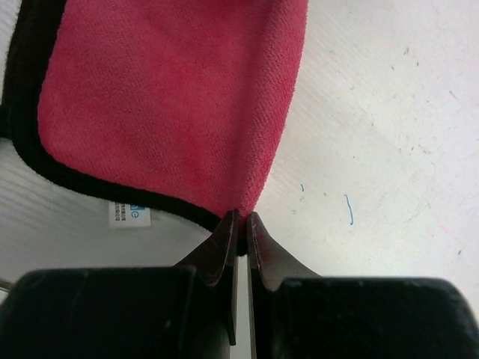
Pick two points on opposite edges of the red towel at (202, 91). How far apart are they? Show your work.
Physical size ≈ 12.2 cm
Edges: (53, 51), (286, 114)
Size in the image = √((286 − 53)² + (114 − 51)²) = 241 px
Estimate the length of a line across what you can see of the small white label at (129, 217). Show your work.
Physical size ≈ 1.3 cm
Edges: (129, 204), (129, 227)
Size in the image = 227 − 204 = 23 px
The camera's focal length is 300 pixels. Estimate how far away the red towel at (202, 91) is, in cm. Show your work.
Distance from the camera = focal length × physical size / size in the image = 300 × 12.2 / 241 = 15.2 cm
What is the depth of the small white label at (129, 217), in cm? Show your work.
Distance from the camera = focal length × physical size / size in the image = 300 × 1.3 / 23 = 17.0 cm
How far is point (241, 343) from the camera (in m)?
0.194
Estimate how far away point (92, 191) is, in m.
0.154
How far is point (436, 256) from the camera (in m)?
0.256
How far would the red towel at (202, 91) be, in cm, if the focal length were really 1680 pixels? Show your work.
Distance from the camera = focal length × physical size / size in the image = 1680 × 12.2 / 241 = 85.0 cm
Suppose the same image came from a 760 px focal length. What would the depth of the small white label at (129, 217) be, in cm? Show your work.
Distance from the camera = focal length × physical size / size in the image = 760 × 1.3 / 23 = 43.0 cm
